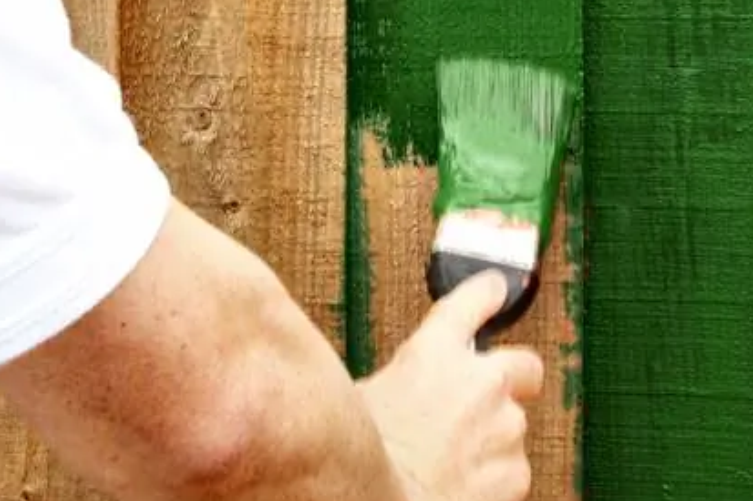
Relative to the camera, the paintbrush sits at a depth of 4 feet.
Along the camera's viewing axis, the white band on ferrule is 4 feet out.
